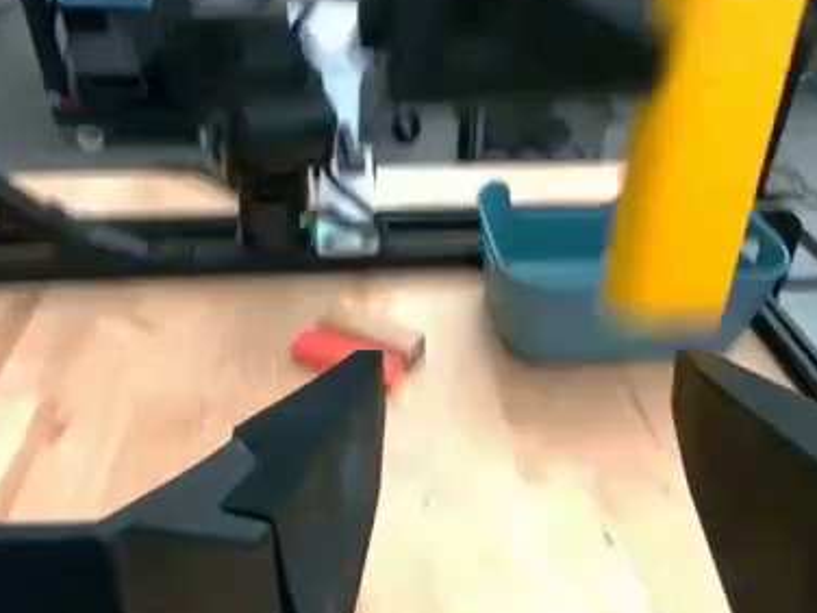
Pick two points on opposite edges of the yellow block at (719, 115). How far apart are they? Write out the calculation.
Actual size: about 2.1 cm
Edge pixels: (651, 98), (770, 129)
Apparent size = sqrt((770 - 651)^2 + (129 - 98)^2) = 123 px
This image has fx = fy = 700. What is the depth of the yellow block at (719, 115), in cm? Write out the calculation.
Distance = focal length * actual size / apparent size = 700 * 2.1 / 123 = 12.0 cm
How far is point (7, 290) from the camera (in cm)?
54.0
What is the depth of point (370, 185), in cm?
64.3
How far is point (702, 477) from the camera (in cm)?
9.5
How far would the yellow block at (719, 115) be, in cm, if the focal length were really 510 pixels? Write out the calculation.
Distance = focal length * actual size / apparent size = 510 * 2.1 / 123 = 8.7 cm
